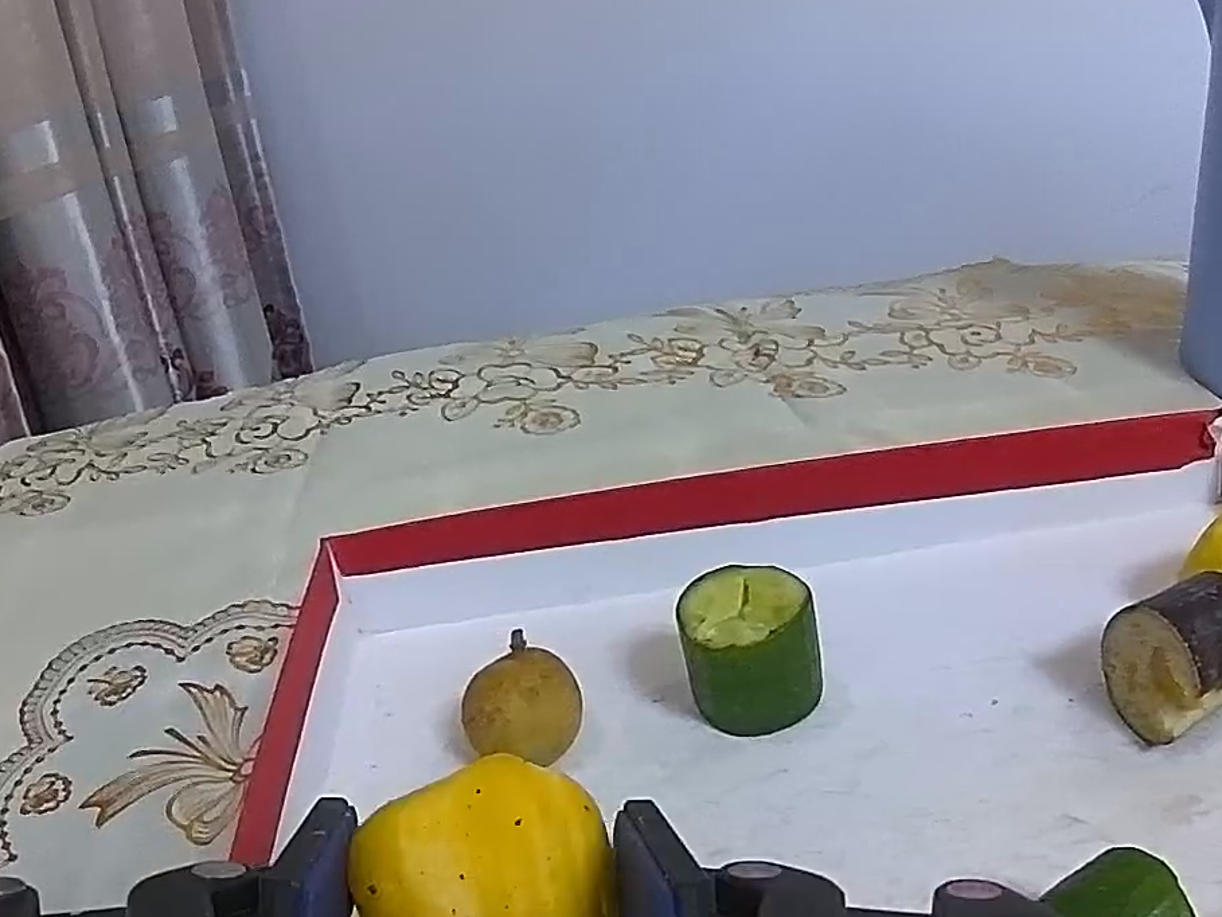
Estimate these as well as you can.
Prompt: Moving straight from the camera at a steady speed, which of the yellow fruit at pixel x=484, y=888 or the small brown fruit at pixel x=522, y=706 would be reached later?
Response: the small brown fruit

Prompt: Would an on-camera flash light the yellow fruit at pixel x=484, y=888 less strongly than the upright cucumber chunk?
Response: no

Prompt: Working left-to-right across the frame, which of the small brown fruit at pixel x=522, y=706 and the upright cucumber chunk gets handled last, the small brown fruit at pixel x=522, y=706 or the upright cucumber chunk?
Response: the upright cucumber chunk

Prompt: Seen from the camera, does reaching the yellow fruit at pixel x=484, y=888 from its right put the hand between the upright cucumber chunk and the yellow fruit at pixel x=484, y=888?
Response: yes

